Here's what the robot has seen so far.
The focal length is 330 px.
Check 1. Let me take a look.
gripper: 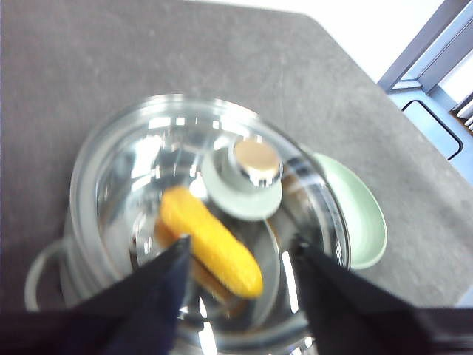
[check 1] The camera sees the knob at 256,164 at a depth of 246 millimetres.
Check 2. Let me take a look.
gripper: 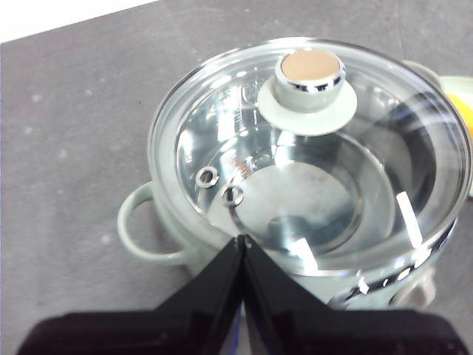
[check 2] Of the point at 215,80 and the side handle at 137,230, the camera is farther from the side handle at 137,230.
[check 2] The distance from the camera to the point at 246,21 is 628 millimetres.
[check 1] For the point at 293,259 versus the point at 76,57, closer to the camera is the point at 293,259.
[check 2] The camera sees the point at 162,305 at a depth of 82 millimetres.
